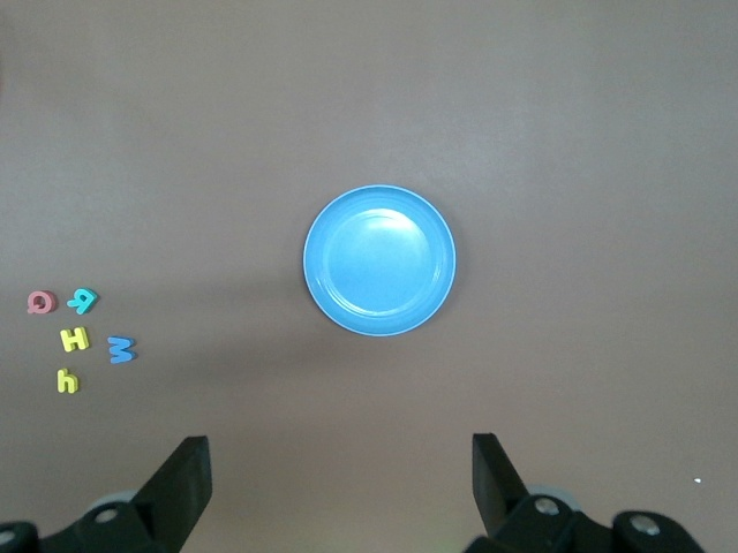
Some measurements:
Prompt: Going by the picture from the wrist, should the gripper shift up or shift down to point at the blue plate near <379, 259>?
a: down
b: up
Response: b

Prompt: Given the gripper's current pointing direction, how far ahead of the fingertips is the blue plate near <379, 259>?
a: 441 mm
b: 300 mm
Response: a

Prompt: Measure the sideways offset of the blue plate near <379, 259> from the jaws.
a: 26 mm left
b: 26 mm right
Response: b

